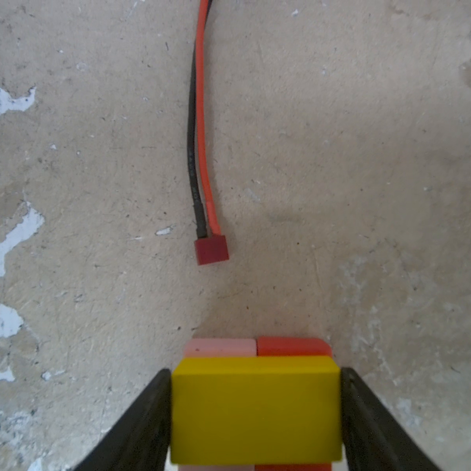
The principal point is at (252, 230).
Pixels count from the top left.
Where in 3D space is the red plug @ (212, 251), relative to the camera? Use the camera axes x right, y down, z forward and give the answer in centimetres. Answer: (-1.8, 0.7, 11.5)
